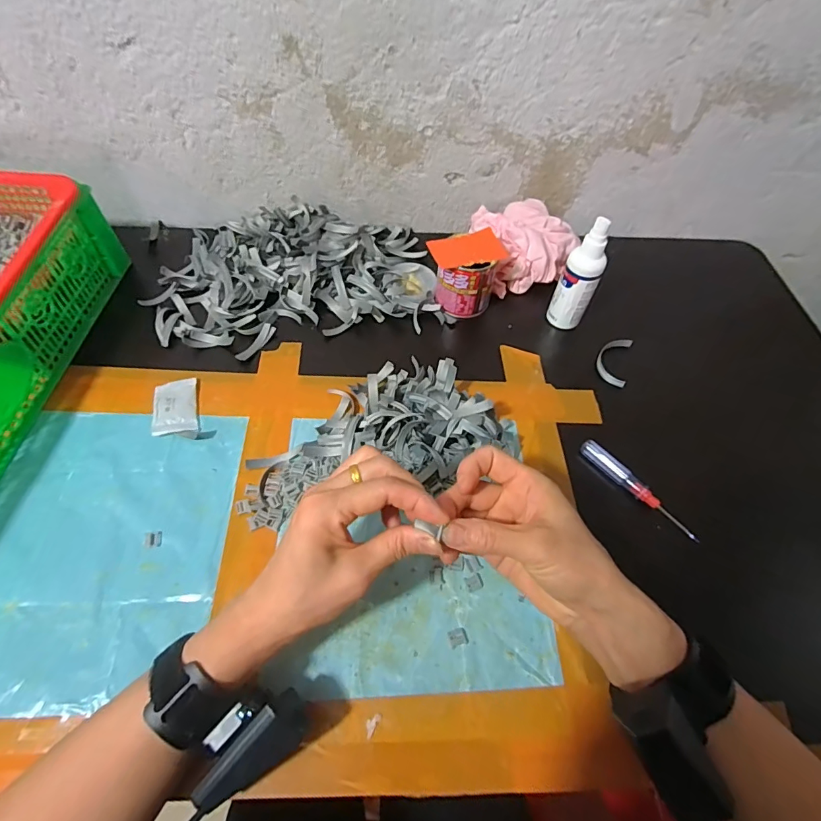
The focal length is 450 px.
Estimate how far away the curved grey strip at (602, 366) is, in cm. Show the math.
Edge pixels: (618, 339), (618, 388)
True size across the view ≈ 5.5 cm
Size in pixels = 388 - 339 = 49 px
Depth = focal length * true size / size in pixels = 450 * 5.5 / 49 = 50.5 cm
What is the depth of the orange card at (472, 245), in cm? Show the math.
Edge pixels: (433, 258), (501, 243)
True size across the view ≈ 7.8 cm
Size in pixels = sqrt((501 - 433)^2 + (258 - 243)^2) = 70 px
Depth = focal length * true size / size in pixels = 450 * 7.8 / 70 = 50.1 cm
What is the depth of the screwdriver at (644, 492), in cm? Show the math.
Edge pixels: (582, 444), (698, 541)
True size across the view ≈ 13.9 cm
Size in pixels = sqrt((698 - 582)^2 + (541 - 444)^2) = 151 px
Depth = focal length * true size / size in pixels = 450 * 13.9 / 151 = 41.4 cm
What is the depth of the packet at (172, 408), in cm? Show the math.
Edge pixels: (191, 377), (191, 438)
True size across the view ≈ 5.9 cm
Size in pixels = 438 - 377 = 61 px
Depth = focal length * true size / size in pixels = 450 * 5.9 / 61 = 43.5 cm
